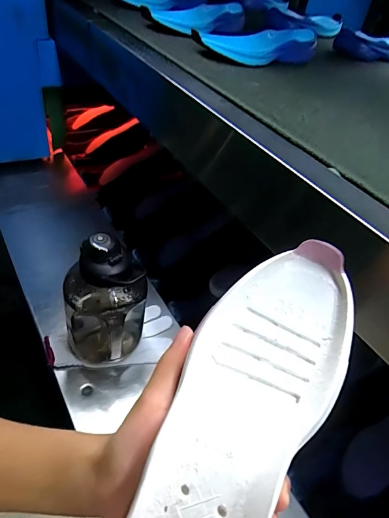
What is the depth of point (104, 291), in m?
0.531
